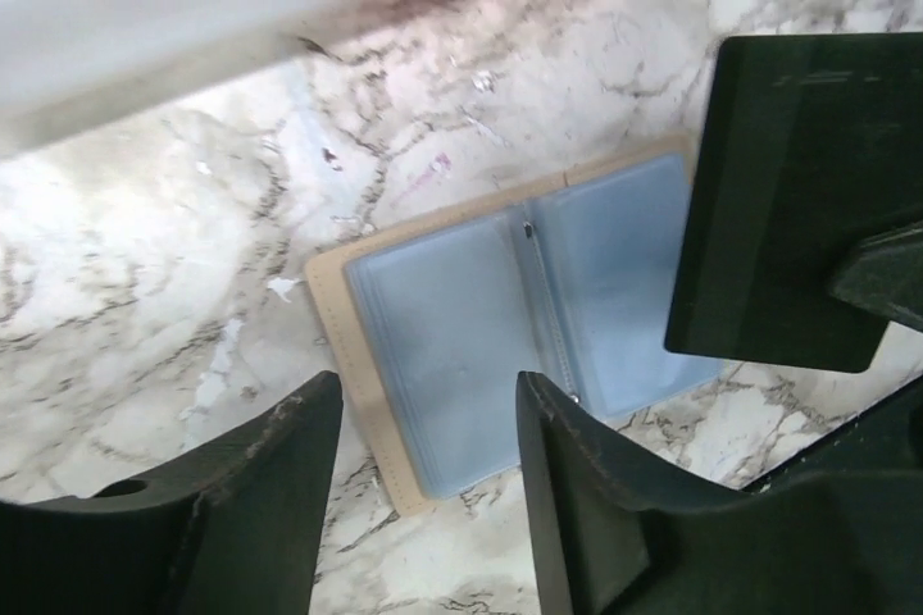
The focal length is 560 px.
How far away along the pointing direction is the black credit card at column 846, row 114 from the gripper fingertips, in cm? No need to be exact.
3cm along the approach axis.
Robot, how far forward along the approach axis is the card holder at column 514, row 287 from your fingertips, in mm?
Approx. 61mm.
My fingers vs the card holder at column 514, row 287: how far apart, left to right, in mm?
It's 29mm right.
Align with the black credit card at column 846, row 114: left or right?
right
